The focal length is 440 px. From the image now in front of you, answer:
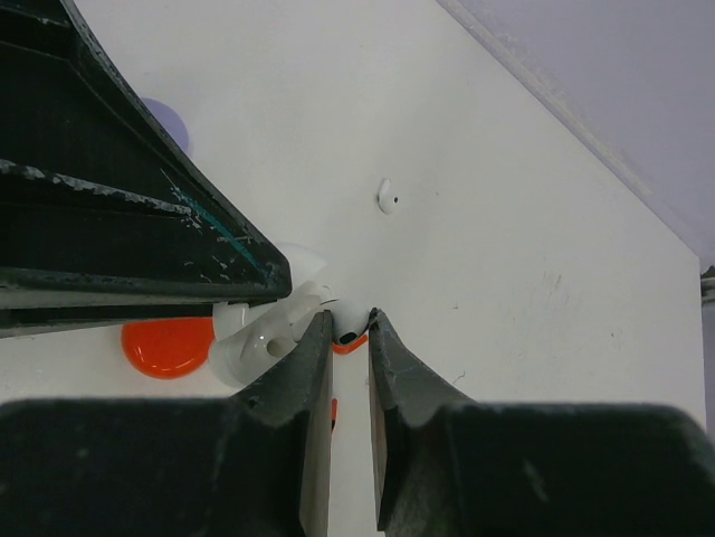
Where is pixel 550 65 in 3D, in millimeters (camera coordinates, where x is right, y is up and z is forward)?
(231, 245, 517)

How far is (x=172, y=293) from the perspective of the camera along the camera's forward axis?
10.5 cm

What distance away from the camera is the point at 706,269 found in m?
0.661

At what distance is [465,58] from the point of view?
495mm

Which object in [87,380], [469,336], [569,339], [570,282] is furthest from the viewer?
[570,282]

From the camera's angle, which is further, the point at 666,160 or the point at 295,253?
the point at 666,160

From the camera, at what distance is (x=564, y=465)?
3.1 centimetres

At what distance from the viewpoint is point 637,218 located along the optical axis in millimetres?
590

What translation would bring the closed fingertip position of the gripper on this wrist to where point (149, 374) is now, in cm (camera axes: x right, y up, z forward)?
(-10.9, -3.8, 8.0)

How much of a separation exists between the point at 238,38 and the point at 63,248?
308mm

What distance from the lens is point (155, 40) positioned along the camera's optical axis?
1.005 feet

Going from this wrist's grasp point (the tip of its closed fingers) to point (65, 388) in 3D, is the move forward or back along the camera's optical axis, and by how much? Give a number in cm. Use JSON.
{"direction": "forward", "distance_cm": 7.2}

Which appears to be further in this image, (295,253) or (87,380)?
(87,380)

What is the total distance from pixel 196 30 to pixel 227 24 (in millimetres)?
29

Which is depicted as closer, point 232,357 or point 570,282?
point 232,357

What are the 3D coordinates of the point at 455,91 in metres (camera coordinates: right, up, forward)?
(0.105, 0.192, 0.467)

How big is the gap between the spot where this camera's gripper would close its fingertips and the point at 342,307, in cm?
0.7

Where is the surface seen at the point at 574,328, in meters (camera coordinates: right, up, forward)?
(0.224, -0.060, 0.447)

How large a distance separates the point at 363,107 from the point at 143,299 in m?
0.331

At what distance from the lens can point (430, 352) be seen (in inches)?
13.59

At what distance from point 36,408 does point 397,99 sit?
424 mm

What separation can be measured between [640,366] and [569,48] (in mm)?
370

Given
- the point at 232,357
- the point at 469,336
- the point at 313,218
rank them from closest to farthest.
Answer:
the point at 232,357
the point at 313,218
the point at 469,336

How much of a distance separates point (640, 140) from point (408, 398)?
0.615 metres

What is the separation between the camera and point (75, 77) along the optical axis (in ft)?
0.339

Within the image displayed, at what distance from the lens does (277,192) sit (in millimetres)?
320

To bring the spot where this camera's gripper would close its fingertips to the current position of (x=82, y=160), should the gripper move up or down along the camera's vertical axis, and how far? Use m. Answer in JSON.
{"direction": "up", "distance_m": 0.042}
